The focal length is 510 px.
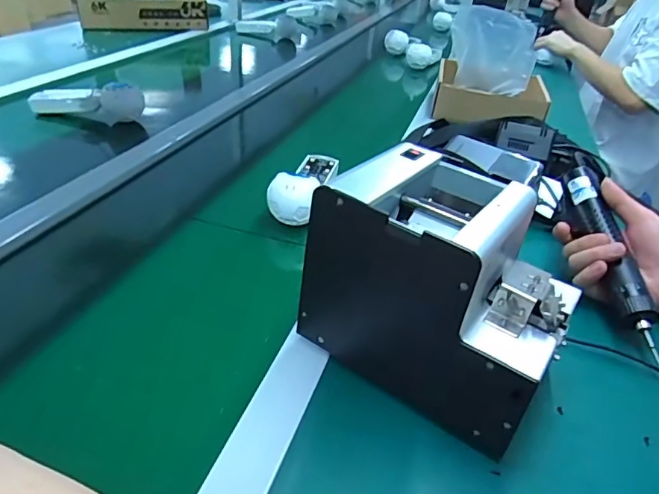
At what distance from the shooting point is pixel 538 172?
633 mm

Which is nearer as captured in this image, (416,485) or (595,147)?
(416,485)

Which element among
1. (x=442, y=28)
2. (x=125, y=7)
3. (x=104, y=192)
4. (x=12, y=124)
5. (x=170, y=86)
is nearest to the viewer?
(x=104, y=192)

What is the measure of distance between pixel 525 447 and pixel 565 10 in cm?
149.8

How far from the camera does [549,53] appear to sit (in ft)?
4.53

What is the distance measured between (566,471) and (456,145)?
44.1cm

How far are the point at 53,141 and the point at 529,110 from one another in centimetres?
80.0

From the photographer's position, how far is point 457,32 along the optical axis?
940 millimetres

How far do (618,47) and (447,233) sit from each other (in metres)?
1.29

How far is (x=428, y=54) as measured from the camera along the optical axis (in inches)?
49.93

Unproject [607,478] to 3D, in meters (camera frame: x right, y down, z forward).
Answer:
(0.196, 0.163, 0.353)

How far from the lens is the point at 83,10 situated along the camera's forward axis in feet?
4.36

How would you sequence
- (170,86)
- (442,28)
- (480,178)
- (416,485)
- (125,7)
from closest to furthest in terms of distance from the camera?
(416,485) → (480,178) → (125,7) → (170,86) → (442,28)

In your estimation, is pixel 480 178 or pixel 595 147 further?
pixel 595 147

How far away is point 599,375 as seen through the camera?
16.88 inches

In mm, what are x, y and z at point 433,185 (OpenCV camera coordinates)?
(88, -52, 425)

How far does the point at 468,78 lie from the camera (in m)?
0.96

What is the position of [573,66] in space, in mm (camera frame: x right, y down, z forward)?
(679, -503, 1395)

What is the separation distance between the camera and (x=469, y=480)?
1.109 feet

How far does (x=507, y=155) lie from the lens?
0.66 meters

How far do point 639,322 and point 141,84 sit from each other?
1.37 meters

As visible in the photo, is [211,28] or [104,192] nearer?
[104,192]

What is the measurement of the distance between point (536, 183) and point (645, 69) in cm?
80.8
